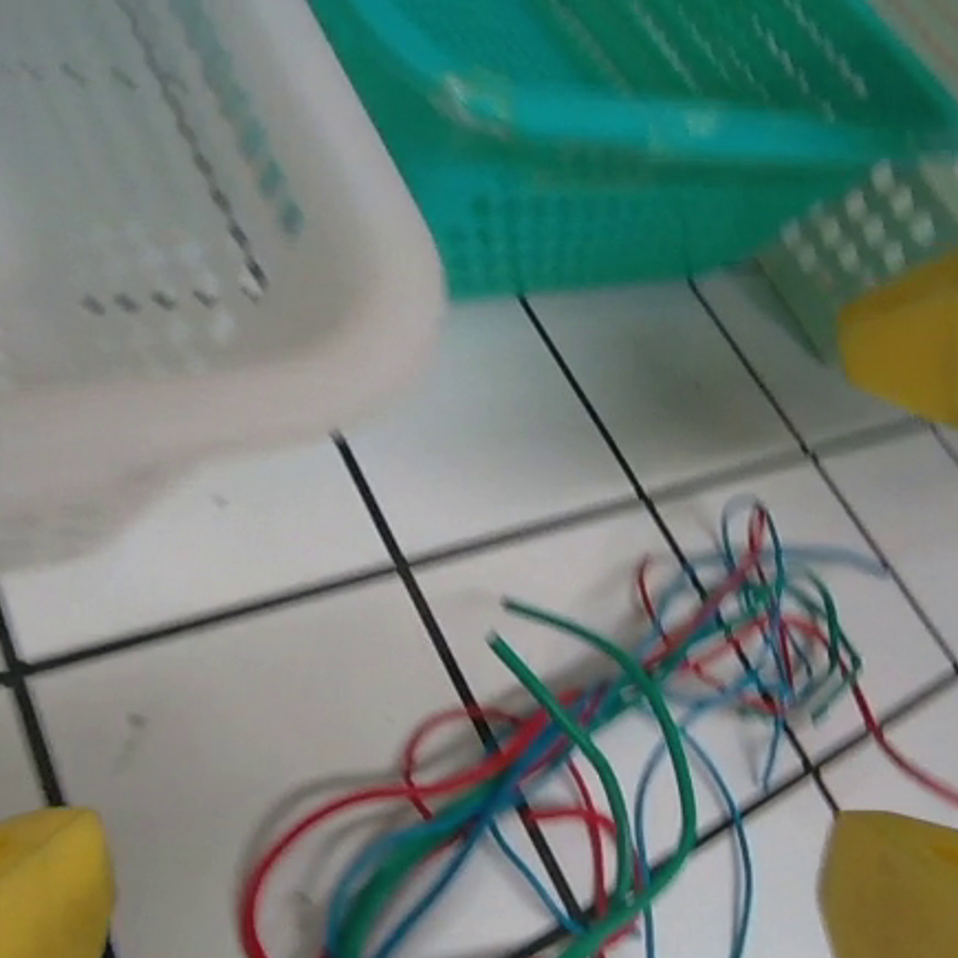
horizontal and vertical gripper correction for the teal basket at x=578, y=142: 1.0 in right, 2.5 in up
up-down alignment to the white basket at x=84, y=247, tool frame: 1.6 in up
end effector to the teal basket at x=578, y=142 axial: 5.9 in
